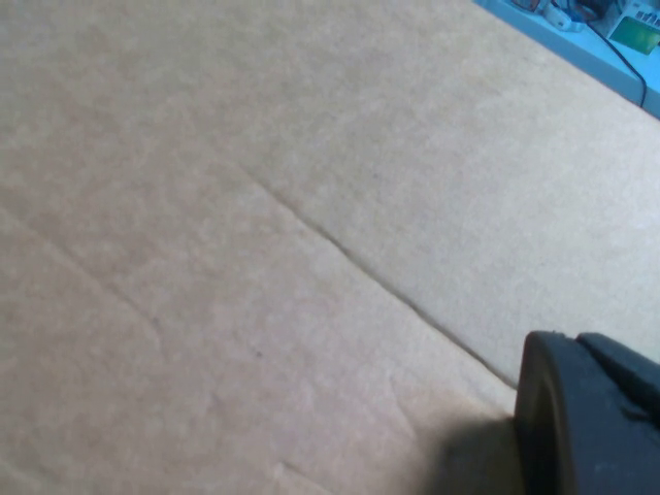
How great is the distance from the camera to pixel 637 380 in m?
0.097

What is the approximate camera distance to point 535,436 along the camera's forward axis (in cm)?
10.3

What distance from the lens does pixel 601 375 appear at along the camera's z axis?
0.100 m

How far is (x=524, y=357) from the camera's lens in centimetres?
11.4

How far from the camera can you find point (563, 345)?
114mm

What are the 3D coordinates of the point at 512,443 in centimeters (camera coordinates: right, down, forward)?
(3.5, 3.5, 11.7)

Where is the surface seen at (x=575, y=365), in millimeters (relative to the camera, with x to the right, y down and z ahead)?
(41, 18, 103)

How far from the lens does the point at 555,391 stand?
9.4 centimetres

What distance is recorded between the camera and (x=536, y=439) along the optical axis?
10.3cm

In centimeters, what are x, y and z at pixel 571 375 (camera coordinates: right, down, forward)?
(3.9, 1.9, 9.9)

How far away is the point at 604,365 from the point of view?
103 millimetres

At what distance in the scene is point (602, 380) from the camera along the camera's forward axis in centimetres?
9.8
